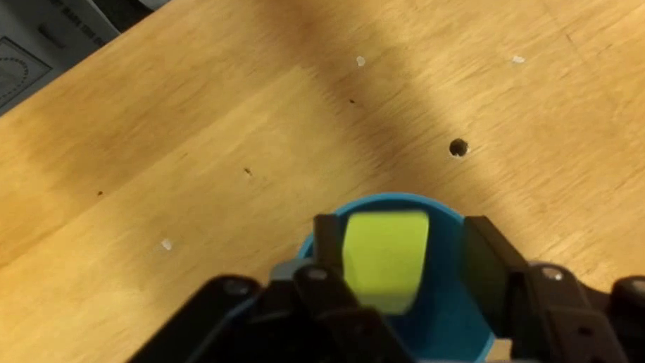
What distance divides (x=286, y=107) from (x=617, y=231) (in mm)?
190

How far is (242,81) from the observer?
0.946 feet

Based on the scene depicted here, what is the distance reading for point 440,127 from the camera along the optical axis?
28.6 cm

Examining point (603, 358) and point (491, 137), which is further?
point (491, 137)

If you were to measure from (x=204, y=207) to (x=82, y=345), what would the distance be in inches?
3.92

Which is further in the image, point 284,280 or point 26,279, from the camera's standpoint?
point 26,279

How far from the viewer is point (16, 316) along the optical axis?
27.5cm

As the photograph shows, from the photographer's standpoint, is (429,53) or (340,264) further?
(429,53)

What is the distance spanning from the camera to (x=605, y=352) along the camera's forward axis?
89 mm

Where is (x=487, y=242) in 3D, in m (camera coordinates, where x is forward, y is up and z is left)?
(0.153, -0.018, -0.049)

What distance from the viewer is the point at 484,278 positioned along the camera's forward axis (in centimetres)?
15.5

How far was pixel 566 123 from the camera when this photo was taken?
286 millimetres

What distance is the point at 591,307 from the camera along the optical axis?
0.11 m

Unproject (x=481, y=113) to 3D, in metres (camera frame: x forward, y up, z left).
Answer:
(0.287, 0.037, -0.087)

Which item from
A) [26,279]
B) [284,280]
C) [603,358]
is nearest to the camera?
[603,358]

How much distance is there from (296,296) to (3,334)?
235 millimetres

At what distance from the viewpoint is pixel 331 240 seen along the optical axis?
14.6 cm

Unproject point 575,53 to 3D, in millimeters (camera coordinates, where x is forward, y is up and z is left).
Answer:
(290, 70, -139)

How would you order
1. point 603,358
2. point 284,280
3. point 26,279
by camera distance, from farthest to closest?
point 26,279 → point 284,280 → point 603,358

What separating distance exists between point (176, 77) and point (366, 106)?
106 mm

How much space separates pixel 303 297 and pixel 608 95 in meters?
0.25

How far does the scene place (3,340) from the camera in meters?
0.27

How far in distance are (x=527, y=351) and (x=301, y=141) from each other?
7.41 inches
